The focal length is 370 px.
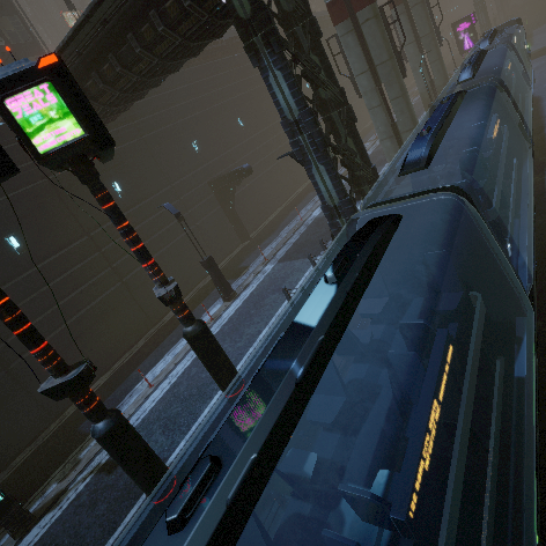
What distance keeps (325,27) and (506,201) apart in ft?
132

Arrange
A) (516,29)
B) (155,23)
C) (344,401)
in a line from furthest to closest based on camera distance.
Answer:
(516,29), (155,23), (344,401)

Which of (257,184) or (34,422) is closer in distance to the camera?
(34,422)

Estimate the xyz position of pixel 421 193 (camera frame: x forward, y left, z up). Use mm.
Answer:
(6582, -2719, 1468)

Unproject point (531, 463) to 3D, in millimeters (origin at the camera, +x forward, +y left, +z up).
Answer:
(5138, -3493, -2539)

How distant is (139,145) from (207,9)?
1240cm

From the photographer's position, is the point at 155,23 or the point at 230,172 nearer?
the point at 155,23

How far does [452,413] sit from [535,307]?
3.16m

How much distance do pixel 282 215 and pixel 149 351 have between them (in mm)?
13822

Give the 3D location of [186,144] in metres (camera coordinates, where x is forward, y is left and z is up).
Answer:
(23.79, 5.64, 8.54)

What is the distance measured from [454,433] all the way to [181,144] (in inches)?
888

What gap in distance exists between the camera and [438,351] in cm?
377

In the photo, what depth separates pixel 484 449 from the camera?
5502mm

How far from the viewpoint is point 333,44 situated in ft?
134

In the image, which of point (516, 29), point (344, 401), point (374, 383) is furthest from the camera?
point (516, 29)

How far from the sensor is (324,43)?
38986 mm

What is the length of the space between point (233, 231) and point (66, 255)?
36.2 feet

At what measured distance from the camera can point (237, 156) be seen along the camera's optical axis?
26906 mm

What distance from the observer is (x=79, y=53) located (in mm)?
12817

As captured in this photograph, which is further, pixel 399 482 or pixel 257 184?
pixel 257 184

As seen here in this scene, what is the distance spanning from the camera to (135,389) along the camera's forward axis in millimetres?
15848

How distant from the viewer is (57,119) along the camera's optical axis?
219 inches

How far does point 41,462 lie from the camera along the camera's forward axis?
48.1ft
